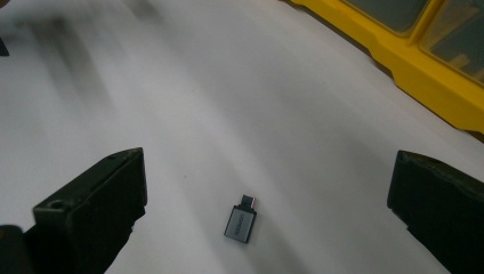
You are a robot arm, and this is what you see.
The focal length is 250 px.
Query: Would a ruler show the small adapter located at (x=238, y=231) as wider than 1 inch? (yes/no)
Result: No
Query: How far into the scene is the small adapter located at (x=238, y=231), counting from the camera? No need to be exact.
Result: 6 inches
